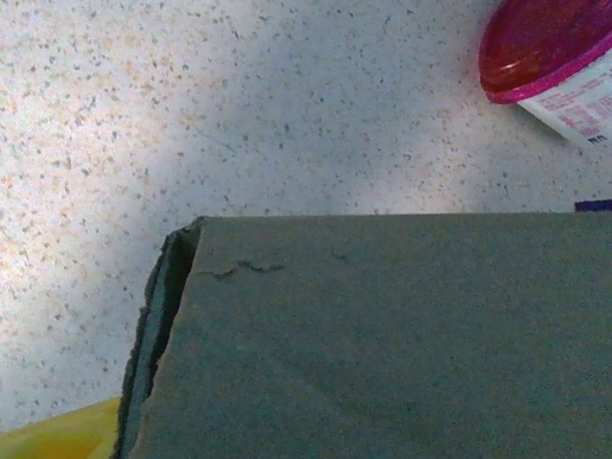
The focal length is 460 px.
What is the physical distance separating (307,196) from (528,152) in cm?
18.0

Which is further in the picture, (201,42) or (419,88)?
(419,88)

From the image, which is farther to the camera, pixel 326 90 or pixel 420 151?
pixel 420 151

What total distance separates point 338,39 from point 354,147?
6.9 centimetres

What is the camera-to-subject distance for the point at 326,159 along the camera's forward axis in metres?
0.293

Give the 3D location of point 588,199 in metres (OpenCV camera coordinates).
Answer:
(0.227, -0.024, 0.371)

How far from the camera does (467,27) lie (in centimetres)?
32.9

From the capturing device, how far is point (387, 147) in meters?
0.308

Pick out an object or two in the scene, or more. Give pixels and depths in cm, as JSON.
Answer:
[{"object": "cup", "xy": [572, 46], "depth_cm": 26.9}]

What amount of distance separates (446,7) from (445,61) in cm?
3.7

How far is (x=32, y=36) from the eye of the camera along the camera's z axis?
237 millimetres

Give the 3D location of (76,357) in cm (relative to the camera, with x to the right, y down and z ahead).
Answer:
(-12.4, 6.9, 24.4)

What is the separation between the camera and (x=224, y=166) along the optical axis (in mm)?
271

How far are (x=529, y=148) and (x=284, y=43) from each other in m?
0.200

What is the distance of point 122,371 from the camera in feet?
0.827

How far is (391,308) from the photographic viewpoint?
6.6cm

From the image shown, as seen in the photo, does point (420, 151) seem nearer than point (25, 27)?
No

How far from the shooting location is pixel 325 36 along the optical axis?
0.292 meters
